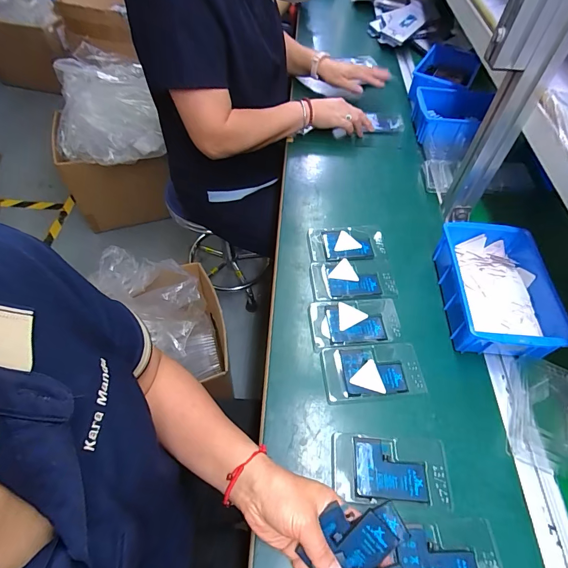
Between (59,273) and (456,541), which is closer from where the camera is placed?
(59,273)

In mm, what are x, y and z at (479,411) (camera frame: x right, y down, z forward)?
(251, 164, 455)

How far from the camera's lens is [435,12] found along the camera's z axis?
1066mm

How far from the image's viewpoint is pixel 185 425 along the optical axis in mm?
392

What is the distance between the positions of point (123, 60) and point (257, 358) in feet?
4.068

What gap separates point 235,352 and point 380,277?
0.923 m

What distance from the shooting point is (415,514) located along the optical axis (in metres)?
0.373

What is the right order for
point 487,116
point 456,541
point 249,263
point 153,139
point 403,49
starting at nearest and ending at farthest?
1. point 456,541
2. point 487,116
3. point 403,49
4. point 153,139
5. point 249,263

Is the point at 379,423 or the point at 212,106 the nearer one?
the point at 379,423

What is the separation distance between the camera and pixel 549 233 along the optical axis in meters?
0.717

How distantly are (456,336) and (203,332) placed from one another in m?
0.771

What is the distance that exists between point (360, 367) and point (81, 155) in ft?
4.080

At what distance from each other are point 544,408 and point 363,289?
0.889 feet

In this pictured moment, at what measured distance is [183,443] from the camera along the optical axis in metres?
0.385

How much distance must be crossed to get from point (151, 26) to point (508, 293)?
2.272ft

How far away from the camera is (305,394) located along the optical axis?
1.490ft

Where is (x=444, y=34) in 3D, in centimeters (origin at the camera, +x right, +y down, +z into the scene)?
(46.9, -72.9, 102.9)

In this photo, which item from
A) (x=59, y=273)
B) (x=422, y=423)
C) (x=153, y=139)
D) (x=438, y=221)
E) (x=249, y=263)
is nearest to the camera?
(x=59, y=273)

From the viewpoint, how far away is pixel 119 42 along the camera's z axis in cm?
132.3

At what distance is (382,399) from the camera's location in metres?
0.445

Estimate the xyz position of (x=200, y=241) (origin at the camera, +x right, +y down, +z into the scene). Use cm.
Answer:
(-33.1, -16.9, 139.2)

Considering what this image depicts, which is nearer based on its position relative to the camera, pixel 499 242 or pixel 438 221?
pixel 499 242

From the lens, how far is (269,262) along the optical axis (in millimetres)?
1364
